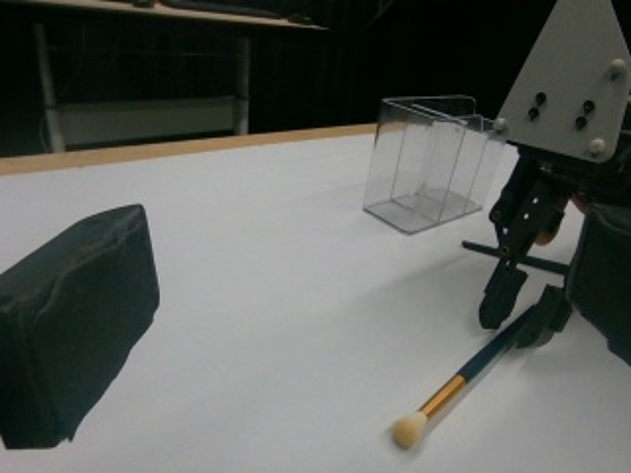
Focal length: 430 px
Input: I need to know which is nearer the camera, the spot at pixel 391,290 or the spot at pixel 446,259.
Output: The spot at pixel 391,290
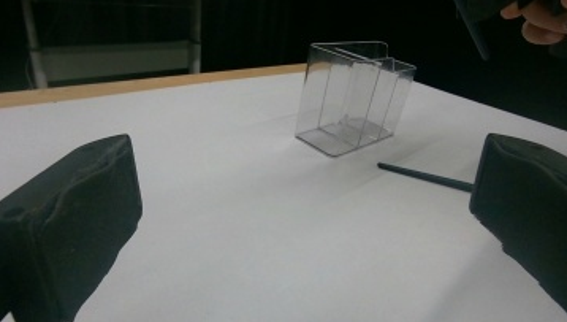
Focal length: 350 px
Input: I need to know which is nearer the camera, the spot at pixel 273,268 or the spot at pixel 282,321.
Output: The spot at pixel 282,321
